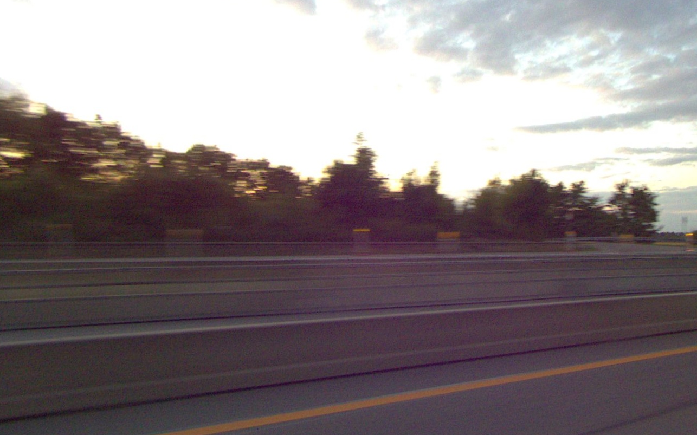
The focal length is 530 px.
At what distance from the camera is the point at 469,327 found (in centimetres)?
581

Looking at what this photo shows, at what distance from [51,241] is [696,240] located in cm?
5838

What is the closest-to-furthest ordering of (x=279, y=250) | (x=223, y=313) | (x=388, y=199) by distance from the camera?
(x=223, y=313)
(x=279, y=250)
(x=388, y=199)

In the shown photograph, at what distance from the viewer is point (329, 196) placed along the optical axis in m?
38.8

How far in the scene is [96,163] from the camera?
46828mm

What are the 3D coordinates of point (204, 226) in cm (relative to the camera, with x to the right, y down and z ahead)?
(-834, 51, 3212)

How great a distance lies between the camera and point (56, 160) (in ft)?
148

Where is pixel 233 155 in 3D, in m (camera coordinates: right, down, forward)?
(-12.25, -6.39, 59.34)

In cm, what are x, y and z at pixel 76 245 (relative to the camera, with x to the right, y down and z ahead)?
(-1262, 127, 2624)

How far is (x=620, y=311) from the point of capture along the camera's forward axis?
22.5 ft

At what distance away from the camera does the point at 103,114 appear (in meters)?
49.6

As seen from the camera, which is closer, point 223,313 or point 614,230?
point 223,313

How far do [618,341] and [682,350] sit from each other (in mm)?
749

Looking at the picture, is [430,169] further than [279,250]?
Yes

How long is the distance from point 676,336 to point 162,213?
28975mm

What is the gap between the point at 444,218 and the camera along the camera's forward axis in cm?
4232

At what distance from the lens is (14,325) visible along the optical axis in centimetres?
819

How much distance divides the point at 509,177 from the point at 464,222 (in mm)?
14381

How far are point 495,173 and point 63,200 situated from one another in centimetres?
4096

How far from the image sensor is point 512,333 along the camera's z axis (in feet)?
20.1

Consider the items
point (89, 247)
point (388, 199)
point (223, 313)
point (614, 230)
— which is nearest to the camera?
point (223, 313)

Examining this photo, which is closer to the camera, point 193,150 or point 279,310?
point 279,310

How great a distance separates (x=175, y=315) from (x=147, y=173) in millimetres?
25479
